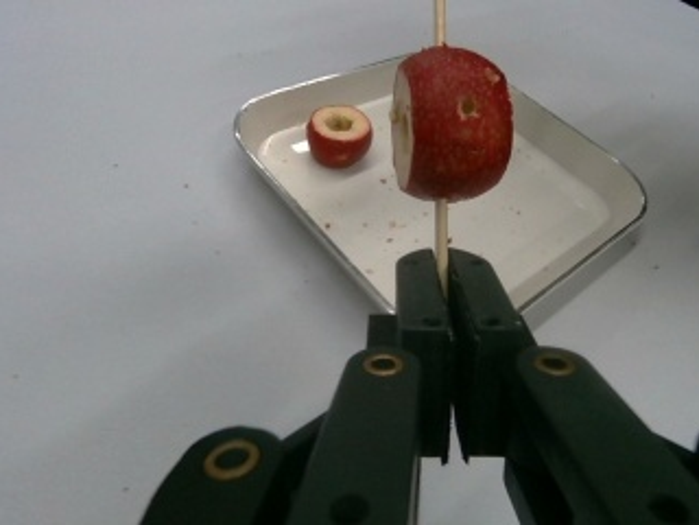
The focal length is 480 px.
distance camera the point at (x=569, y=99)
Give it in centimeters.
~28.8 centimeters
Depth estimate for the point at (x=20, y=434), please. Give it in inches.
~5.6 inches
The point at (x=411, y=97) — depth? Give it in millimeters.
~82 millimeters
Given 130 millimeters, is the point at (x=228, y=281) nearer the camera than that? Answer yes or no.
no
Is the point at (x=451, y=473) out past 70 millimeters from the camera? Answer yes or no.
yes
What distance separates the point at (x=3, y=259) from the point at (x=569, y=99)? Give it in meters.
~0.301 meters
